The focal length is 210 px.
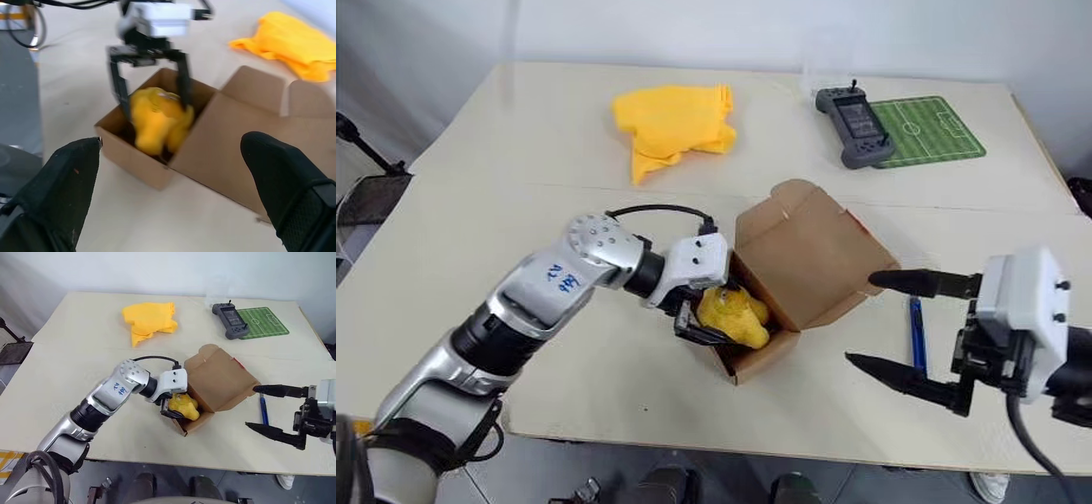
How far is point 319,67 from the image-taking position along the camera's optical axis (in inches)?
16.73

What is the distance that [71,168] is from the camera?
67 mm

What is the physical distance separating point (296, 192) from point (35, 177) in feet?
0.260

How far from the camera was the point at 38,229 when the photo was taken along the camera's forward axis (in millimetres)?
57

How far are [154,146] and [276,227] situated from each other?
0.162 meters

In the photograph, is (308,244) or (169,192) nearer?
(308,244)

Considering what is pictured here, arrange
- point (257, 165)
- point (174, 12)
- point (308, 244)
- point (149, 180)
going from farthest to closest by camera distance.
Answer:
point (149, 180)
point (174, 12)
point (257, 165)
point (308, 244)

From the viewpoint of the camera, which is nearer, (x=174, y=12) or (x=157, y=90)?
(x=174, y=12)

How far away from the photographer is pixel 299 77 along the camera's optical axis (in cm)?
45.0

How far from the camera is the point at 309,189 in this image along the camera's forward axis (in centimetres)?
5.9

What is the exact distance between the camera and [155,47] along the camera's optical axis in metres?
0.221

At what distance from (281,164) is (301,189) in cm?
1.1

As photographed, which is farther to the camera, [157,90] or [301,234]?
[157,90]

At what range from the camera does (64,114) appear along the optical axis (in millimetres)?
308

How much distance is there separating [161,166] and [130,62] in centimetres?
12.1

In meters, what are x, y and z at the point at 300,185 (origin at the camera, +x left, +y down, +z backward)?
(-0.041, 0.018, -0.061)

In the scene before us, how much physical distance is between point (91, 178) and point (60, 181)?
25 mm

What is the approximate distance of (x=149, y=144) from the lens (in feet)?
0.735

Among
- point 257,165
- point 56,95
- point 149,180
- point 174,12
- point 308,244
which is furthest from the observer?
point 56,95

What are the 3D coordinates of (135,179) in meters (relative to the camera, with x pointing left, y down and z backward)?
(0.036, 0.066, -0.248)

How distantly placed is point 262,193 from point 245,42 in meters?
0.467

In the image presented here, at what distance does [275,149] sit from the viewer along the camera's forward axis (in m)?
0.075

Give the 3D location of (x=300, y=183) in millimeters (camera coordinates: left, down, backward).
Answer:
(-40, 18, -62)
